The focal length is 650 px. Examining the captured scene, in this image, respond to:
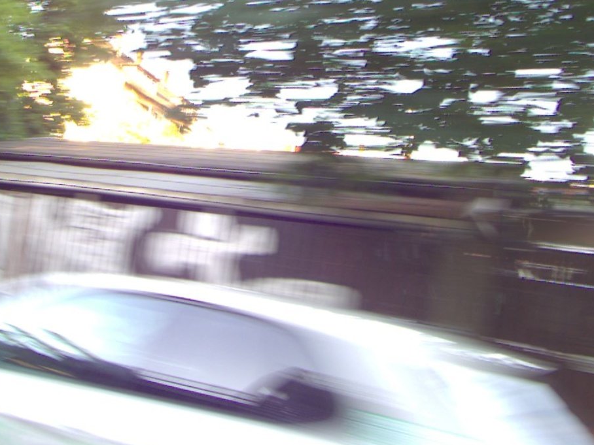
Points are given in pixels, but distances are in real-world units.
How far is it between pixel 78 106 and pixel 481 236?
1493cm

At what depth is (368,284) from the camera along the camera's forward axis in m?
6.57

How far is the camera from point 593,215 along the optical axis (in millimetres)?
7374

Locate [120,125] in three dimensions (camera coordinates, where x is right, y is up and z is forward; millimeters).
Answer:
(-13605, 7207, 48392)

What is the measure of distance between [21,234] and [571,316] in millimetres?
6443

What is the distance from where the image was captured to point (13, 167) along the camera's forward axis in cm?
953

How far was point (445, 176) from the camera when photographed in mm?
7327

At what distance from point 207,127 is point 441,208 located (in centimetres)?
268

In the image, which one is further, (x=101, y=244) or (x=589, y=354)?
(x=101, y=244)

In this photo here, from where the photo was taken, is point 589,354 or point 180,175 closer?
point 589,354

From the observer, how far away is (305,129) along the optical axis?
5.86m

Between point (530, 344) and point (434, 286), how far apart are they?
36.0 inches

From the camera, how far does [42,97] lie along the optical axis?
18664 mm

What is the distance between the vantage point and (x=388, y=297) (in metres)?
6.47

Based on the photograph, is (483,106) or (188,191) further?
(188,191)

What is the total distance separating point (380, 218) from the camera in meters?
6.70

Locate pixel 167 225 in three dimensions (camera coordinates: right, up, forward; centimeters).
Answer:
(-151, -4, 738)

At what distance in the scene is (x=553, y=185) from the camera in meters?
7.82

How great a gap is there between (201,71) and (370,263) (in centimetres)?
327

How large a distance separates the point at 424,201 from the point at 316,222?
5.68 ft

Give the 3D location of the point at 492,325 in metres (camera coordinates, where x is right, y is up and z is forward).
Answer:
(1.69, -0.89, 6.11)

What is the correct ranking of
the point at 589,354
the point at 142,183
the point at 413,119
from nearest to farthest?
1. the point at 413,119
2. the point at 589,354
3. the point at 142,183

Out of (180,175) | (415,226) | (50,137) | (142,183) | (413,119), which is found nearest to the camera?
(413,119)
